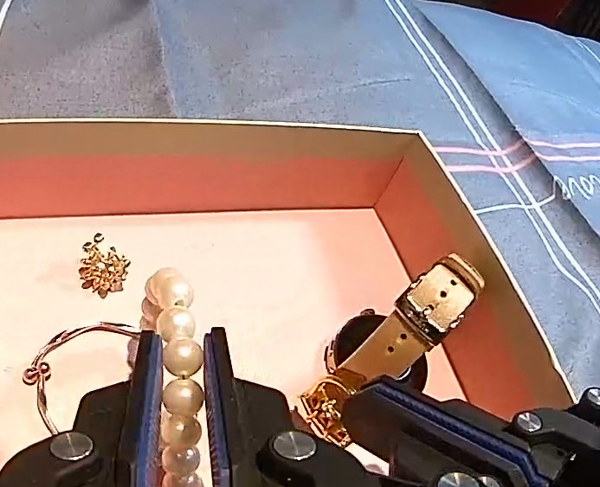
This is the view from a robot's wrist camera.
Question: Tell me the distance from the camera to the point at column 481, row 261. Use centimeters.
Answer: 19.9

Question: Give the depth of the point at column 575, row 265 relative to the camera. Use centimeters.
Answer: 28.5

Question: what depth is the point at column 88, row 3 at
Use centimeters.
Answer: 27.4

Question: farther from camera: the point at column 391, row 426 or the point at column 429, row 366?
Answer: point at column 429, row 366

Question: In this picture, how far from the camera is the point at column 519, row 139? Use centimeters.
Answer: 33.7

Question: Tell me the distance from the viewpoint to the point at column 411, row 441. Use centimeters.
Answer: 12.9

